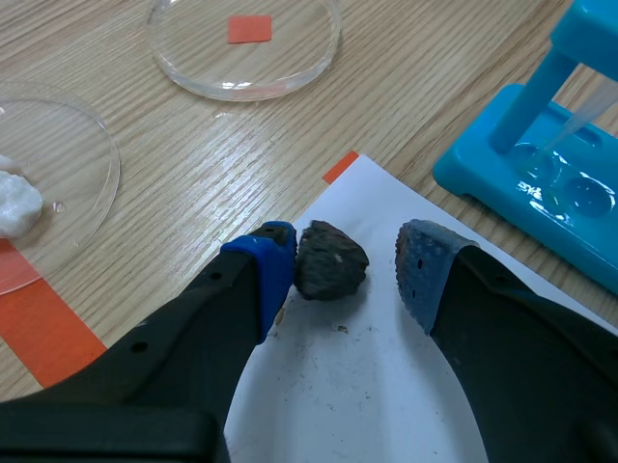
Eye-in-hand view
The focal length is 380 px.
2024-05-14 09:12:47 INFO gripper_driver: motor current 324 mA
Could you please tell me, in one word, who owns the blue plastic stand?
Unknown
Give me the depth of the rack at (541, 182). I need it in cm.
About 13.7 centimeters.
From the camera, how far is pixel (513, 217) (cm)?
I'd say 13.8 centimeters.
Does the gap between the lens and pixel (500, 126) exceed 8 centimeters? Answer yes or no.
Yes.
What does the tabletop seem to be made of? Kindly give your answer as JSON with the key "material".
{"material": "wood"}
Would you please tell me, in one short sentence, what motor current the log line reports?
The log line reports a motor current of 324 mA.
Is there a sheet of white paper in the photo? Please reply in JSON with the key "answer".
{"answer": "yes"}
